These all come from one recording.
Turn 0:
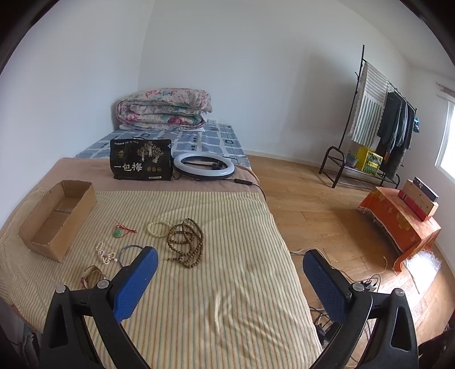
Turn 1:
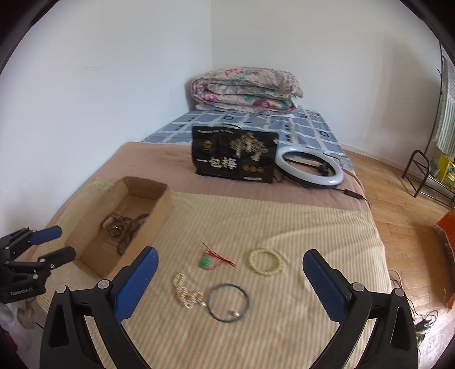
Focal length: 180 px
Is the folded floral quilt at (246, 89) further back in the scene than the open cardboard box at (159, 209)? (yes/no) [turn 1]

yes

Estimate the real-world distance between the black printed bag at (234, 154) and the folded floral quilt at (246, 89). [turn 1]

Close to 79.5 cm.

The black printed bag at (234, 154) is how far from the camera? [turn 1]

Roughly 46.2 cm.

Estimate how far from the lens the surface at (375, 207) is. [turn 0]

About 110.4 cm.

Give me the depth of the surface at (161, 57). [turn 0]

About 119.4 cm from the camera.

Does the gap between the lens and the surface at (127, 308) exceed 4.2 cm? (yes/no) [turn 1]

yes

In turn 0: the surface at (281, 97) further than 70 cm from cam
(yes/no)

yes

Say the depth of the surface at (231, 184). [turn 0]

The camera is 64.7 cm from the surface at (231, 184).

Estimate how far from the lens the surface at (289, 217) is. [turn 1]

Its depth is about 38.8 cm.

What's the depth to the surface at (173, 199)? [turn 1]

Roughly 43.8 cm from the viewpoint.

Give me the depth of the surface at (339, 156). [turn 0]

It's roughly 174.0 cm from the lens.

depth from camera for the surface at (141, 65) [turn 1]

The camera is 59.5 cm from the surface at (141, 65).

